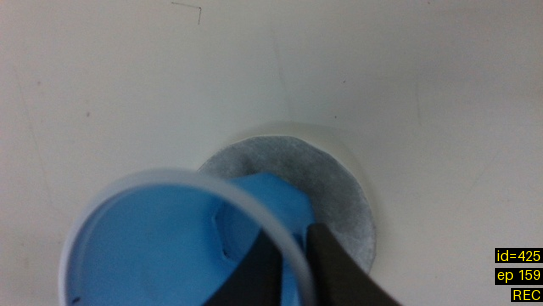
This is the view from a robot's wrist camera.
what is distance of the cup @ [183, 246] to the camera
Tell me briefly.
Looks like 15.9 cm.
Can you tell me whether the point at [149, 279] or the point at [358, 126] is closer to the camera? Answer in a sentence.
That would be the point at [149, 279].
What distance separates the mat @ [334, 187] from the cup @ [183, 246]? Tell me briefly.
Looks like 6.8 cm.
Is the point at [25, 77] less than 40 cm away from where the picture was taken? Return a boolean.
true
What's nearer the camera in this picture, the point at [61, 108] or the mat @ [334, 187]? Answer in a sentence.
The mat @ [334, 187] is the nearer one.
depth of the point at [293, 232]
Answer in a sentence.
It's roughly 16.7 cm from the lens.
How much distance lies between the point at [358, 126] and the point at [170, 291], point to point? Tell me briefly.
Approximately 10.6 cm.
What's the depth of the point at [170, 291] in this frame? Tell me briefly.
Around 15.3 cm.
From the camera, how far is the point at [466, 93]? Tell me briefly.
Looks like 16.5 cm.
